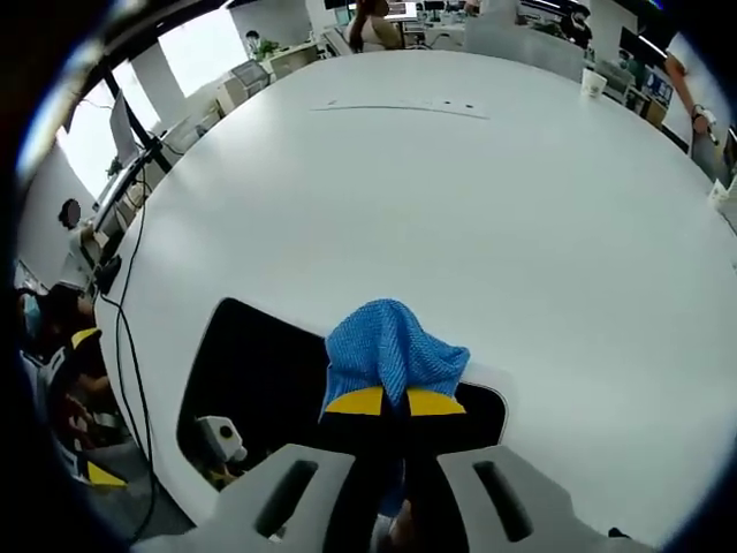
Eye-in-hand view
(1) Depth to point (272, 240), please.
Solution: 19.9 centimetres
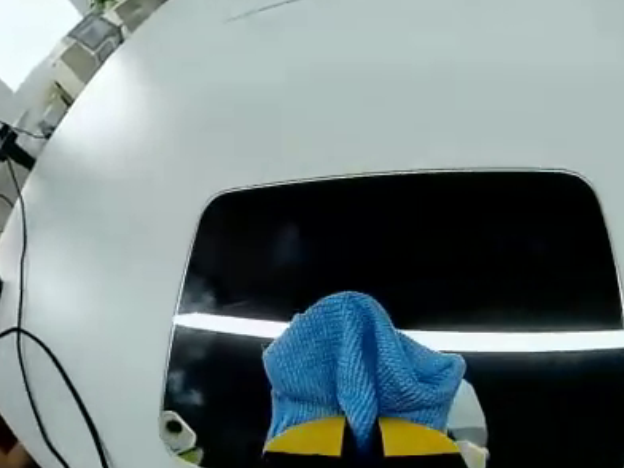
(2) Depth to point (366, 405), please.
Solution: 9.5 centimetres
